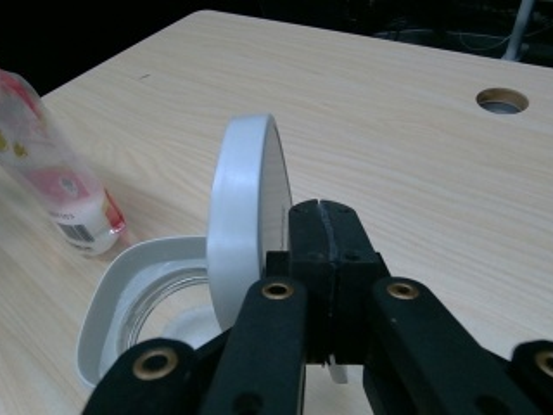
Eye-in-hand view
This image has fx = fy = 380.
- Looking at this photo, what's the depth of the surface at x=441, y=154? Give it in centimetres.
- 34.0 centimetres.
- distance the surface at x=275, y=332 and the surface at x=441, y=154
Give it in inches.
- 12.8 inches.
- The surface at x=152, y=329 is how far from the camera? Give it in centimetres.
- 26.4 centimetres.
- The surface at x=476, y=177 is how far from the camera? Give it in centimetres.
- 31.5 centimetres.
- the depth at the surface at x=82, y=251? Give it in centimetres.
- 30.7 centimetres.
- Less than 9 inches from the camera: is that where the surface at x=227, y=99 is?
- No.
